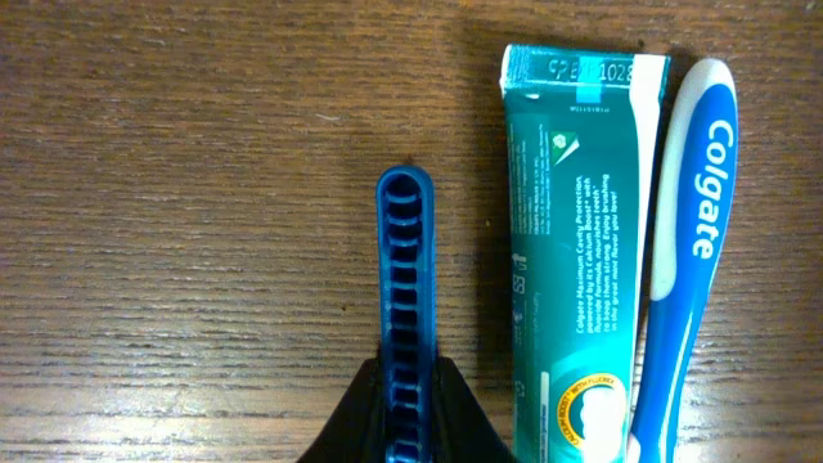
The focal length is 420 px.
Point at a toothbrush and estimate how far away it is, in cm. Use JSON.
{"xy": [696, 193], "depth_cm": 8.0}
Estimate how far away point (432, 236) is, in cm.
8.8
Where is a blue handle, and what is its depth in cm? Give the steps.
Position in the image: (404, 194)
Edge pixels: (381, 315), (435, 313)
Apparent size = sqrt((435 - 381)^2 + (315 - 313)^2) = 54 px
True size: about 1.2 cm
Depth = focal length * true size / apparent size = 420 * 1.2 / 54 = 9.3 cm
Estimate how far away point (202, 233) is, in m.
0.09
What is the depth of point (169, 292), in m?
0.10
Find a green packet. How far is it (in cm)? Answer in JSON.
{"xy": [581, 95], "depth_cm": 7.9}
